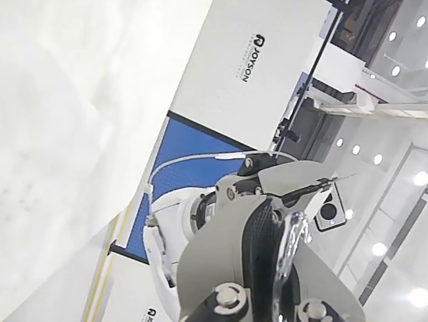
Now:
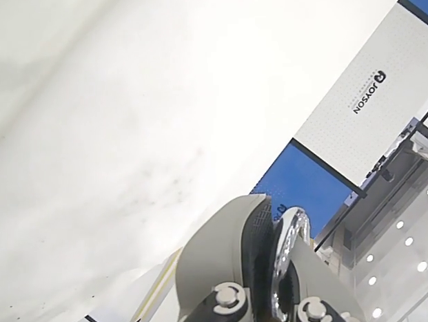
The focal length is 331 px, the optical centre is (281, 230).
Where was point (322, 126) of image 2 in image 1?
[214, 101]
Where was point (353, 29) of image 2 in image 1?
[178, 0]
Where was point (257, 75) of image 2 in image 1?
[60, 66]
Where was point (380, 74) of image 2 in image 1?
[259, 38]
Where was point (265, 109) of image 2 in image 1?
[97, 97]
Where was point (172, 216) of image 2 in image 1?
[29, 225]
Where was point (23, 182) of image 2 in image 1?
out of view
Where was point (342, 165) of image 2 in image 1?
[243, 134]
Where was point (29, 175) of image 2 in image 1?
out of view
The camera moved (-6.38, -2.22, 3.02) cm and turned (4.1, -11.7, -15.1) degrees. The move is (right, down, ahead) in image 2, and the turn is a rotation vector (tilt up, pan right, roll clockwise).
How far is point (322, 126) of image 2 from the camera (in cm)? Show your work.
Match in image 1: (214, 101)
Lens distortion: small
With the camera's turn undone = (214, 101) rotated by (-4.1, 11.7, 15.1) degrees = (314, 125)
Disparity in x = 314 - 322 = -8 px, too small to triangulate
Depth by eye ≈ 315.9 cm
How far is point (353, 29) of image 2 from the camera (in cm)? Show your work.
Match in image 1: (178, 0)
Lens distortion: too large to triangulate
Depth by eye ≈ 43.5 cm
